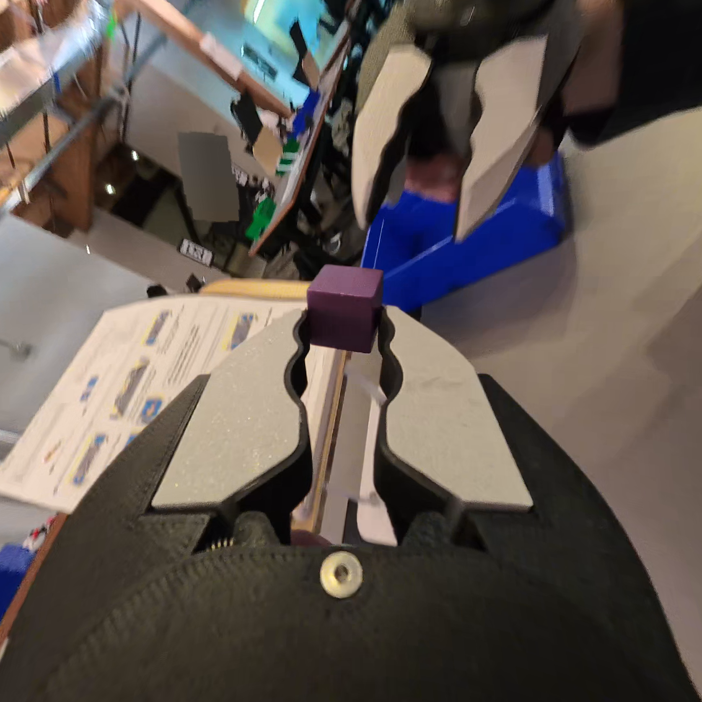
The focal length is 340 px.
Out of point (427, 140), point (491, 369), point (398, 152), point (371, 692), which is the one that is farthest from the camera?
point (491, 369)

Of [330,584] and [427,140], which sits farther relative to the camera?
[427,140]

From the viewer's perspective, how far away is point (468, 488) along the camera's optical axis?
66 mm

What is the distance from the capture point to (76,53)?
9.655ft

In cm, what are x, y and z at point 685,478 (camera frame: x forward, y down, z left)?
(25.0, 9.1, -24.0)

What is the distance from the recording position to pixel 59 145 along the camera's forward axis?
12.627 ft

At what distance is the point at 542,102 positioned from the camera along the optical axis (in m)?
0.139

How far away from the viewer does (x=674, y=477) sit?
0.254 meters

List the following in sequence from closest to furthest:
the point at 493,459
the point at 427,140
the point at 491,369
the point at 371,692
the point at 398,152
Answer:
the point at 371,692, the point at 493,459, the point at 398,152, the point at 427,140, the point at 491,369

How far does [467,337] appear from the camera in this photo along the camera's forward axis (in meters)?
0.466

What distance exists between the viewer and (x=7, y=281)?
351.5 cm

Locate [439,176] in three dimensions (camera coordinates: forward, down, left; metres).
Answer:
(0.211, -0.111, -0.056)

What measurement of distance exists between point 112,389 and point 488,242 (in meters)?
0.508

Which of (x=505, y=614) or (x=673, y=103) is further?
(x=673, y=103)

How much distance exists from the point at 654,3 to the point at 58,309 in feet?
16.262

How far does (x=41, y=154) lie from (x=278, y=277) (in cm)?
325.7

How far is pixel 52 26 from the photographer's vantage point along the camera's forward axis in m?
3.434

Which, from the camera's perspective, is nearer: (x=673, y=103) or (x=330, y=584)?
(x=330, y=584)

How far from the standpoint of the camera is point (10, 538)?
2646mm

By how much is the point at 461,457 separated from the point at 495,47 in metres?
0.196

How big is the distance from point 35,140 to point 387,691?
6171mm

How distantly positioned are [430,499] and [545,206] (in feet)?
1.383

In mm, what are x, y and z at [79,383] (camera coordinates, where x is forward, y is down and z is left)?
(472, 45, 383)
